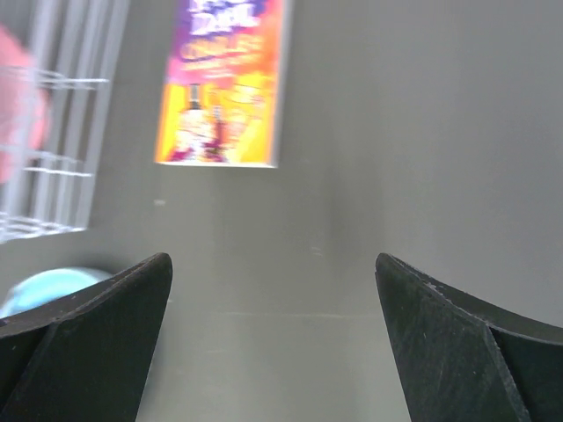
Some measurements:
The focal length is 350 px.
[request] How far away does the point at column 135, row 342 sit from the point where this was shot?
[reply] 11.1 centimetres
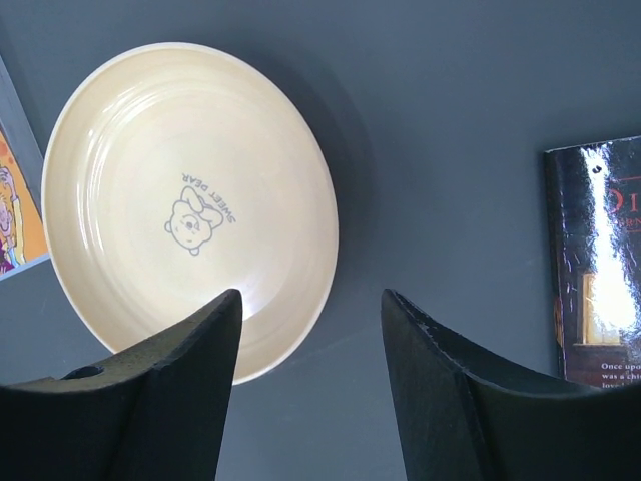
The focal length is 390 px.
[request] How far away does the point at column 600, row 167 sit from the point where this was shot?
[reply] 17.1 centimetres
